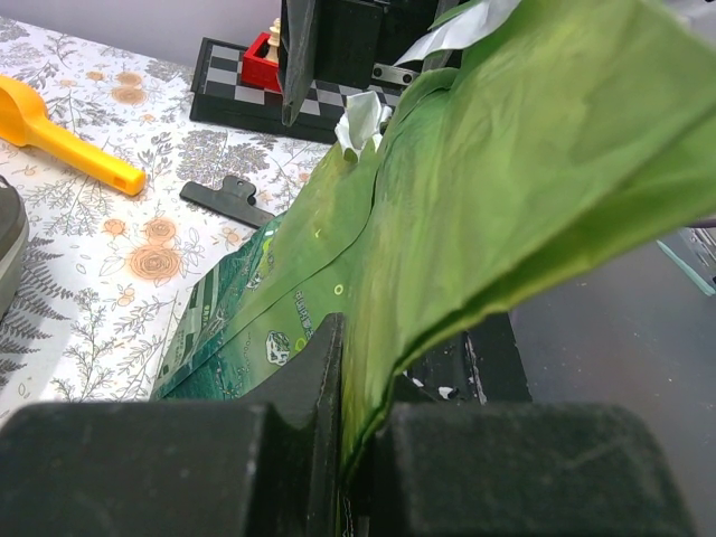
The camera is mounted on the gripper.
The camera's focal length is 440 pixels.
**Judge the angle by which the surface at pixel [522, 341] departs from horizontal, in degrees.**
About 0 degrees

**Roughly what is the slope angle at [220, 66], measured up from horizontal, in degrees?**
About 1 degree

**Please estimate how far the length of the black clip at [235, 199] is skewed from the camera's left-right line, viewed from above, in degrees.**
About 15 degrees

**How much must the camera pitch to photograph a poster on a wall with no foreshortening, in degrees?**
About 44 degrees

